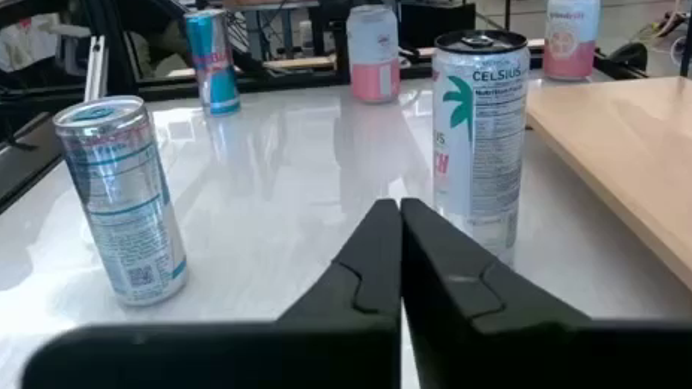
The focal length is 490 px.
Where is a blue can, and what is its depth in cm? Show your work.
Location: (206, 23)
Edge pixels: (203, 11), (222, 114)
Apparent span = √((222 − 203)² + (114 − 11)²) = 105 px
Actual span ≈ 13.5 cm
Depth = focal length × actual span ÷ apparent span = 490 × 13.5 ÷ 105 = 63.0 cm
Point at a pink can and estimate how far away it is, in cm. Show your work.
Location: (573, 11)
Edge pixels: (547, 30), (597, 34)
Apparent span = √((597 − 547)² + (34 − 30)²) = 50 px
Actual span ≈ 6.4 cm
Depth = focal length × actual span ÷ apparent span = 490 × 6.4 ÷ 50 = 62.7 cm
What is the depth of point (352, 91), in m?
0.707
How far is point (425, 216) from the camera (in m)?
0.094
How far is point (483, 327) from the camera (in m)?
0.057
